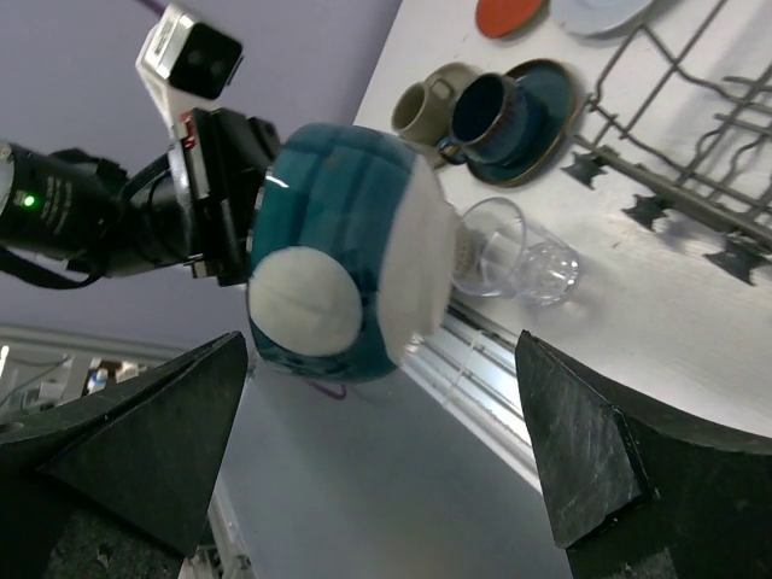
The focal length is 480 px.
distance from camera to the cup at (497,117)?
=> Approximately 0.442 m.
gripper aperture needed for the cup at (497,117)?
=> Close to 0.090 m.
